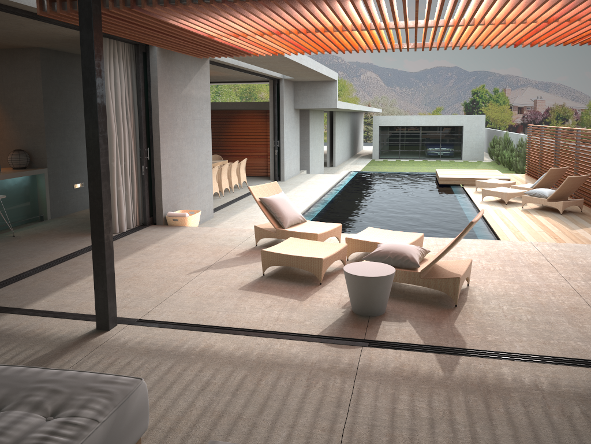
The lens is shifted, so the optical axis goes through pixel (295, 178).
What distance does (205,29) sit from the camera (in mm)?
5821

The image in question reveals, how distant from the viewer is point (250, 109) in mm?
19357

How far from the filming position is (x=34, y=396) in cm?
252

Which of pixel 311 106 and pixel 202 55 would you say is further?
pixel 311 106

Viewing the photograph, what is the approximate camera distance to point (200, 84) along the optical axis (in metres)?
9.86

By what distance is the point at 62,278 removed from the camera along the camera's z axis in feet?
18.8

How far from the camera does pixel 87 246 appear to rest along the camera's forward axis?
23.1ft

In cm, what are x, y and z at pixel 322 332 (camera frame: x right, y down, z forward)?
(22, 127, 424)

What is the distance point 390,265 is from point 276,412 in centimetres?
207

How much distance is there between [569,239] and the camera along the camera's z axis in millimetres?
8571

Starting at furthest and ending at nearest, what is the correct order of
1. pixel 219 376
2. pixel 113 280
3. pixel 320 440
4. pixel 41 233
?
1. pixel 41 233
2. pixel 113 280
3. pixel 219 376
4. pixel 320 440

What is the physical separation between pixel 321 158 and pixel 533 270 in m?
17.5

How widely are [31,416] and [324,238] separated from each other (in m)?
4.64

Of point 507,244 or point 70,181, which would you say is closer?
point 507,244

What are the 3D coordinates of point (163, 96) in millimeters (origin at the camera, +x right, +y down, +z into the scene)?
(-2176, -1365, 8414)

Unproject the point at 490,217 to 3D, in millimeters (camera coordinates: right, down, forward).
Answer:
(4012, 781, 10506)

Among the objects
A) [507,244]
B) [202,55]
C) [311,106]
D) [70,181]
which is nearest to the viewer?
[507,244]

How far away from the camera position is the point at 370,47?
7638 mm

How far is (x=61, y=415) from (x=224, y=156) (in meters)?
19.5

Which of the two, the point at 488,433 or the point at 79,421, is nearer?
the point at 79,421

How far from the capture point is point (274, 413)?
10.0 feet

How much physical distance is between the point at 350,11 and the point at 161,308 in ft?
11.3

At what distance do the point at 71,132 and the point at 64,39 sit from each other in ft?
7.20
